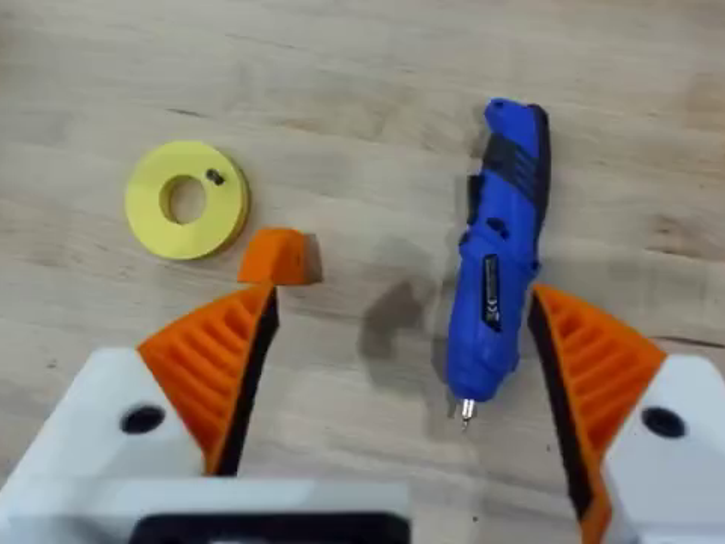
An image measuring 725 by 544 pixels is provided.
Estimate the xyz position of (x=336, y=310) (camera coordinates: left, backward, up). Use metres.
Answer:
(0.019, -0.410, -0.028)

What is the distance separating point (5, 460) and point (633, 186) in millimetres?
514

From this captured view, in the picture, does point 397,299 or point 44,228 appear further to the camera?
point 44,228

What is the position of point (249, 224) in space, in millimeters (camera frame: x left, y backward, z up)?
(85, -422, 36)

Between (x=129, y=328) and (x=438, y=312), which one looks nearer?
(x=438, y=312)

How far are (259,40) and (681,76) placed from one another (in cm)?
31.5

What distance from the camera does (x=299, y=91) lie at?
42.2 centimetres

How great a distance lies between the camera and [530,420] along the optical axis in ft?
1.268

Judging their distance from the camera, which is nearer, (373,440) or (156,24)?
(373,440)

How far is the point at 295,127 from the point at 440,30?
0.430 feet

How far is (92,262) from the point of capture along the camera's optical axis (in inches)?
17.24

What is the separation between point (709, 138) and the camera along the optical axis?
0.379 meters

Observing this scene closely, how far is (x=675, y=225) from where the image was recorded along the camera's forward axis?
1.243 feet

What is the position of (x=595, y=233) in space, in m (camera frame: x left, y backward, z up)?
(-0.167, -0.386, 0.028)

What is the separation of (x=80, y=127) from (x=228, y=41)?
5.34 inches

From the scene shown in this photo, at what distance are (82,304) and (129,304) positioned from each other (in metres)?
0.038

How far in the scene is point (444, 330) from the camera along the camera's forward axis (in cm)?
39.8

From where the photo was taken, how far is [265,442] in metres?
0.412

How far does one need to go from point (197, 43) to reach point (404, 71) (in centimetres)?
16.5

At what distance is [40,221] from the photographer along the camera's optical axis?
1.462 ft

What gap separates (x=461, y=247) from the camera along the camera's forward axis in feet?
1.211
